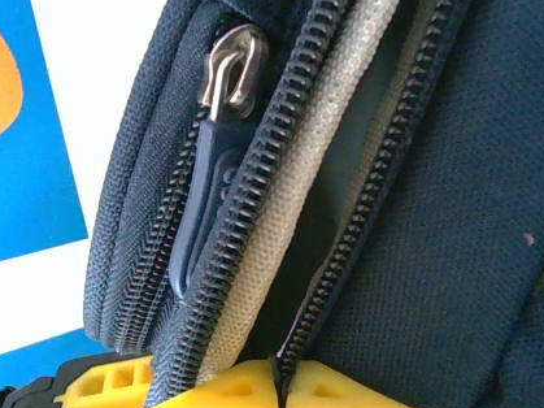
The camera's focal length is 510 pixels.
What depth does the camera see the point at (292, 372) at in centimeters?
8.4 centimeters.
Range to the point at (133, 321) in centimeters?
9.7 centimeters.
What's the camera's distance to the point at (307, 352) in centimeters?
8.6 centimeters.
